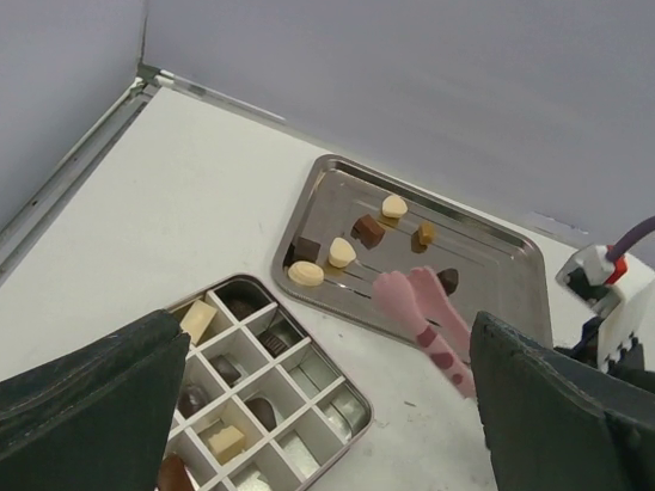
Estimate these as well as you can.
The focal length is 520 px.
(1) From where this photo was taken, how far away is the spot at [550, 160]? Answer in a sentence.
Solution: In this image, the depth of the spot at [550, 160] is roughly 741mm.
(2) Report the depth value at the spot at [445, 308]. Answer in a sentence.
Solution: Seen from the camera, the spot at [445, 308] lies at a depth of 440mm.
(3) Depth of the spot at [397, 400] from the viewer? Answer in a sentence.
Solution: Measured from the camera, the spot at [397, 400] is 504mm away.
(4) Which is the more distant of the spot at [257, 427] and the spot at [610, 367]? Answer in a sentence.
Solution: Of the pair the spot at [257, 427] and the spot at [610, 367], the one farther out is the spot at [257, 427].
